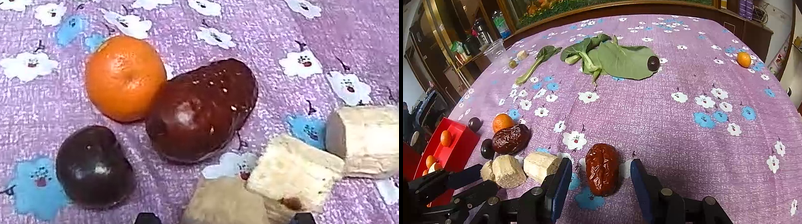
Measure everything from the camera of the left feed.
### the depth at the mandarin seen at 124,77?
14.8 cm

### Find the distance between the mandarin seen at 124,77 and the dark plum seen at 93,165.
3.6 cm

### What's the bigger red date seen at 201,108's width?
3.2 cm

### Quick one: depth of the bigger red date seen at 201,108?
14.2 cm

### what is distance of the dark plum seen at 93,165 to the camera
12.9 cm

